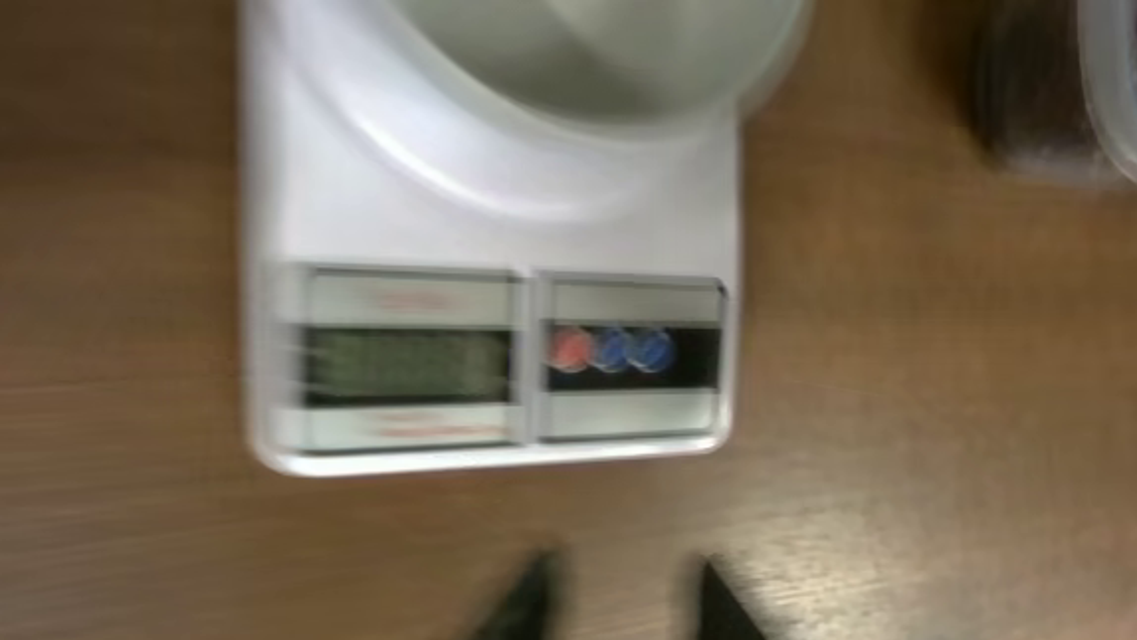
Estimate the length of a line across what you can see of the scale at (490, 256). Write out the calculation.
True span ~ 15.6 cm
Opposite edges: (246, 238), (739, 238)
Apparent span = 739 - 246 = 493 px
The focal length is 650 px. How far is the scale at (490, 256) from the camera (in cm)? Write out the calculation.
Depth = focal length * true span / apparent span = 650 * 15.6 / 493 = 20.6 cm
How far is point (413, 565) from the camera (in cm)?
21.2
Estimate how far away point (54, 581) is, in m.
0.177
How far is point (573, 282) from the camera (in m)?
0.211
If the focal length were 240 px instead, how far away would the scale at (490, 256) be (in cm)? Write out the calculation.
Depth = focal length * true span / apparent span = 240 * 15.6 / 493 = 7.6 cm
